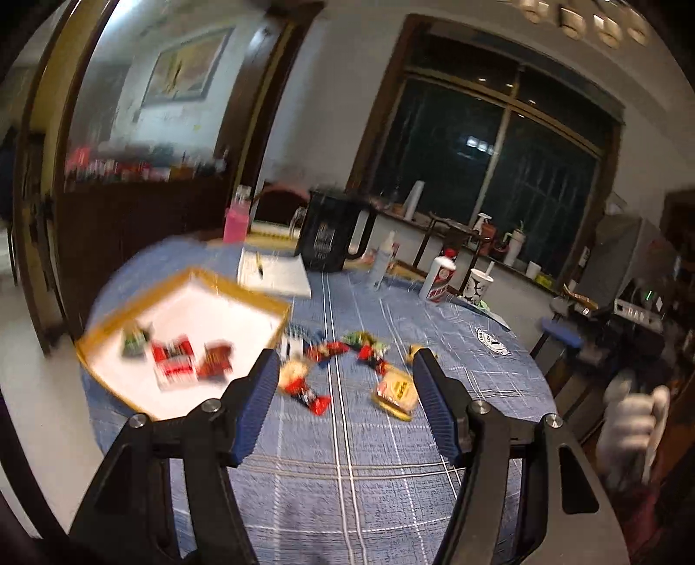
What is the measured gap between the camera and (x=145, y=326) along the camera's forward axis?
13.23 inches

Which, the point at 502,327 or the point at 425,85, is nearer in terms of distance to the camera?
the point at 502,327

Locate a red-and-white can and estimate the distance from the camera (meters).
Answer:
(440, 280), 0.785 meters

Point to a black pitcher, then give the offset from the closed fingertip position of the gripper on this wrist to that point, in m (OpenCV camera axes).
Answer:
(331, 235), offset (-0.036, -0.177, 0.595)

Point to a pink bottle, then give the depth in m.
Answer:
(236, 221), 0.794 m

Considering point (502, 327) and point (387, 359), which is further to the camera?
point (502, 327)

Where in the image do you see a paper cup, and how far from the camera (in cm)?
[478,285], 82.3 cm

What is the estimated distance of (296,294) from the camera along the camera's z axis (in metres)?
0.600

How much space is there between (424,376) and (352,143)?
197.0 cm

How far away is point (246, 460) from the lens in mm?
232

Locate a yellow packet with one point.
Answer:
(395, 393)

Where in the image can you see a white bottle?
[384, 263]

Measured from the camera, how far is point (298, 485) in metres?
0.225

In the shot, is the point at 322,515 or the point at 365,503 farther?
the point at 365,503

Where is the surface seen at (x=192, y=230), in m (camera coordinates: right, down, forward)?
(-0.977, -0.365, 1.497)

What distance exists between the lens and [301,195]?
1832 millimetres

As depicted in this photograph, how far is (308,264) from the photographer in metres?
0.752

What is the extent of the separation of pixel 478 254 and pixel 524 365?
111.9 cm

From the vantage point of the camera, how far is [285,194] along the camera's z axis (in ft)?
6.167

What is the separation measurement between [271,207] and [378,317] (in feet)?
5.300

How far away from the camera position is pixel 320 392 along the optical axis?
36.8cm

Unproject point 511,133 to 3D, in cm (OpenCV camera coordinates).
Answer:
(117.9, -108.9, 138.7)

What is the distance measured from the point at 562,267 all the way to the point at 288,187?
2146 millimetres
